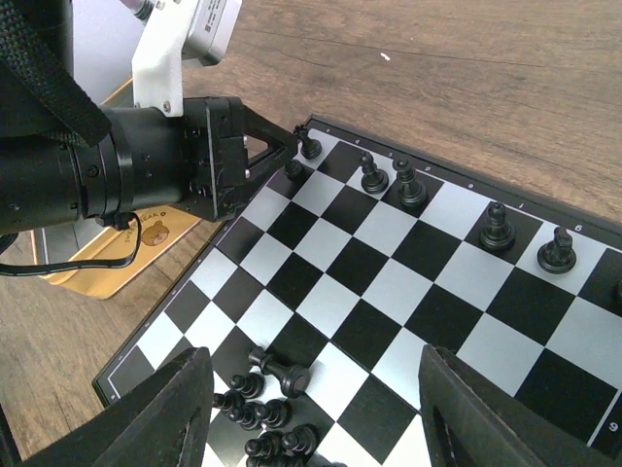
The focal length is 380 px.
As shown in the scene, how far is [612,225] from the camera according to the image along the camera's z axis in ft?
0.66

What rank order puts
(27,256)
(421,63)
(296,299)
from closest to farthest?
(296,299) < (421,63) < (27,256)

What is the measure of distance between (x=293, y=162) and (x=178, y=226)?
120 mm

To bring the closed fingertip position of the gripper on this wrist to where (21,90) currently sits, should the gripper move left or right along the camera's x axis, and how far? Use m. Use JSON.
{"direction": "left", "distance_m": 0.102}

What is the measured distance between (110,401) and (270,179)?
0.21 m

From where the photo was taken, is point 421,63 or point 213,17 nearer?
point 213,17

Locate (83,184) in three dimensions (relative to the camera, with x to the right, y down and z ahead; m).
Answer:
(-0.106, -0.023, 0.176)

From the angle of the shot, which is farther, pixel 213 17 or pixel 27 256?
pixel 27 256

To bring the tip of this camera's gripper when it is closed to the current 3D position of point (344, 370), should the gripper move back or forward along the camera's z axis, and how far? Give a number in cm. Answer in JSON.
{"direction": "forward", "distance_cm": 12.4}

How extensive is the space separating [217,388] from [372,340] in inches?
4.26

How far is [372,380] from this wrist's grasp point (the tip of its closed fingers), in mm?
129

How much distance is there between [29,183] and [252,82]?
304mm

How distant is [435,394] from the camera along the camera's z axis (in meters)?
0.09

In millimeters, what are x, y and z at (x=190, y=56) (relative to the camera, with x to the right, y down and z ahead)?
(-66, -99, 211)

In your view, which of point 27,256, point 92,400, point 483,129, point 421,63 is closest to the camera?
point 483,129

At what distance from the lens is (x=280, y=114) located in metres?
0.38

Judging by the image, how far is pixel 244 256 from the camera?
0.29 m

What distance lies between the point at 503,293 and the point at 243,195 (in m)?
0.16

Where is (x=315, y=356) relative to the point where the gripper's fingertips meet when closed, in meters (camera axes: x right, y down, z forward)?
(0.002, 0.040, 0.135)

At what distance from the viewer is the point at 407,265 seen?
9.20 inches

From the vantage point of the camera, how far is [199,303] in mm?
285

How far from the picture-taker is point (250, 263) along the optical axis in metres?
0.28

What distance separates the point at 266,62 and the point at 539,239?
1.121 ft

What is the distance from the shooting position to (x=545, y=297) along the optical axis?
19.6 centimetres

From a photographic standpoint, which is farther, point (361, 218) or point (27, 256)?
point (27, 256)

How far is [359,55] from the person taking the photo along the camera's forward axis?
370 millimetres

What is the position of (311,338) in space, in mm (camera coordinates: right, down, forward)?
(1, 65, 236)
